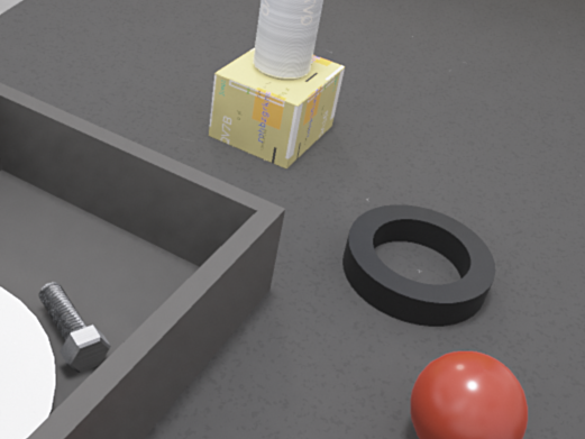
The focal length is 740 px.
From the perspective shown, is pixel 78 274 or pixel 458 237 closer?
pixel 78 274

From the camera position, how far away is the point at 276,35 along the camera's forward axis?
63.1 cm

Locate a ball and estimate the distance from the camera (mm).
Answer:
[468, 410], 408 mm

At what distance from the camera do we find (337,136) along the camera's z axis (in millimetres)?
729

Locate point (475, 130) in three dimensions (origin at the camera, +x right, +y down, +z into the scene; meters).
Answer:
(0.192, -0.093, 0.781)

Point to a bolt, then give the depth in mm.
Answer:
(72,329), 453 mm

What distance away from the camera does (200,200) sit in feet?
1.672

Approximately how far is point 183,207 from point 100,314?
0.093m

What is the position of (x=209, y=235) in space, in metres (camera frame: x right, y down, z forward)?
(-0.059, 0.011, 0.523)

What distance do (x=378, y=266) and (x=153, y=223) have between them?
0.169 m

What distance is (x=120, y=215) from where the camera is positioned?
55.7cm

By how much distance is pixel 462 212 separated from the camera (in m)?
0.658

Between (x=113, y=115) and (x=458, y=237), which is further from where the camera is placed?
(x=113, y=115)

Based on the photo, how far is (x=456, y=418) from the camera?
410 mm

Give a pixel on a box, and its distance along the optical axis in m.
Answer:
(273, 109), 0.642 m

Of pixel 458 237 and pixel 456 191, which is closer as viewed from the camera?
pixel 458 237

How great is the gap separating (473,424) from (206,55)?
21.52 inches

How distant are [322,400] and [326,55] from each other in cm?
50.6

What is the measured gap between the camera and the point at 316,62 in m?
0.699

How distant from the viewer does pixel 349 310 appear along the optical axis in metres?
0.538
